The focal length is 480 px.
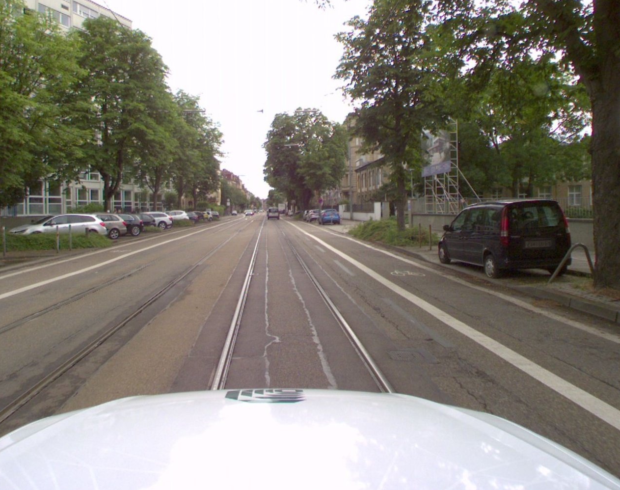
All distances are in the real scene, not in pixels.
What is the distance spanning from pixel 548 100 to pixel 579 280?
4.98 m

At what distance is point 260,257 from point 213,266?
9.82 feet

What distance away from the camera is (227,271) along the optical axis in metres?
11.8

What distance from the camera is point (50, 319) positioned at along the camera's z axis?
655 cm

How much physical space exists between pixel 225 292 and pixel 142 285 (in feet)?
7.32

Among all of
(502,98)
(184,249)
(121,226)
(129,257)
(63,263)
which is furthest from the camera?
(121,226)

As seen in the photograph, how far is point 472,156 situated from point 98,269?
38.4 meters

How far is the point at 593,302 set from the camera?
7.96 meters

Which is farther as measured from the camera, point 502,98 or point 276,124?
point 276,124

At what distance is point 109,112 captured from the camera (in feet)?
104

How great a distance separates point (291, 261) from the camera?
14.1m

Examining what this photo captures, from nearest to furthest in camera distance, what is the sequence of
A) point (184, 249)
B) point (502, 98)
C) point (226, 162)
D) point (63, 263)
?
1. point (502, 98)
2. point (63, 263)
3. point (184, 249)
4. point (226, 162)

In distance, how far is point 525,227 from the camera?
439 inches

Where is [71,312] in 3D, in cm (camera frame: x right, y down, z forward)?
(-368, 103, 702)

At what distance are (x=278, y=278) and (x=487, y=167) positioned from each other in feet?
127

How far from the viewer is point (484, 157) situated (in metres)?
42.3

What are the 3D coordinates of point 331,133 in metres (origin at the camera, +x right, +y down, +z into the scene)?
(2.63, -15.75, 67.58)

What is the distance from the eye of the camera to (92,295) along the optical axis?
333 inches

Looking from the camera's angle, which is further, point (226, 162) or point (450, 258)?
point (226, 162)

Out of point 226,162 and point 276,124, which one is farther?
point 276,124

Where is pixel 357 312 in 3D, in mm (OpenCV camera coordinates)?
(645, 966, 7266)

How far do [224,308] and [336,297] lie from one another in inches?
81.4

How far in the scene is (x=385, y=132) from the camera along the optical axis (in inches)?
915
